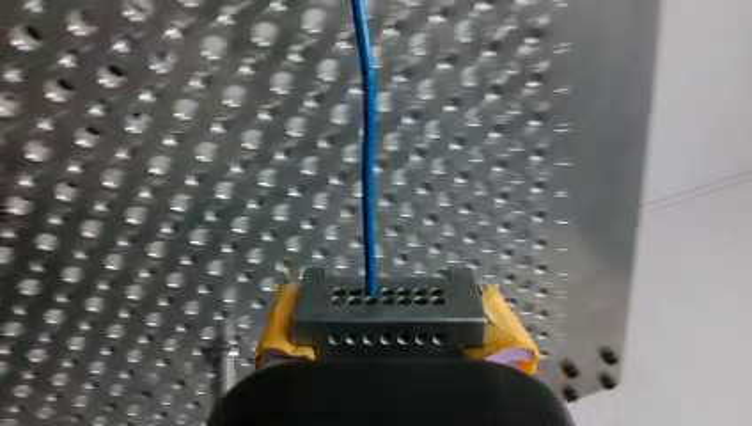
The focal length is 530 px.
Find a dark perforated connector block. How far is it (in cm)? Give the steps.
Location: (421, 322)
Opposite edges: (295, 313), (483, 315)
Size in the image = sqrt((483 - 295)^2 + (315 - 313)^2) = 188 px
Actual size ≈ 4.0 cm
Distance from the camera = focal length * actual size / size in the image = 530 * 4.0 / 188 = 11.3 cm
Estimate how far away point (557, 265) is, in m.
0.319
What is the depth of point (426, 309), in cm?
11.5
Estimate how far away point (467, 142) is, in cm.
25.5
